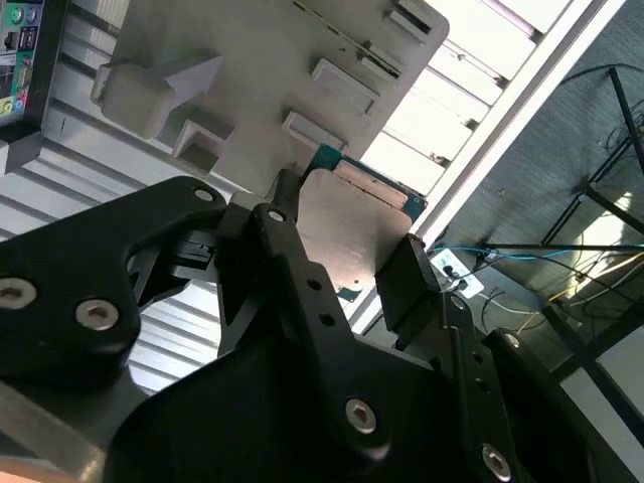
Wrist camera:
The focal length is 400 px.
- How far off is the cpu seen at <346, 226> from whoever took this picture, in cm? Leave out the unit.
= 15
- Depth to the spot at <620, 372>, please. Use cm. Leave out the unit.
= 111
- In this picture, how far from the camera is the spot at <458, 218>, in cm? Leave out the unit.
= 131
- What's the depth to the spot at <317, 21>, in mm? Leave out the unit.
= 303
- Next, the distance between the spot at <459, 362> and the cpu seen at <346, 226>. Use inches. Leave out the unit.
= 3
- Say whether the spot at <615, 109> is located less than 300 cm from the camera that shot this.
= yes
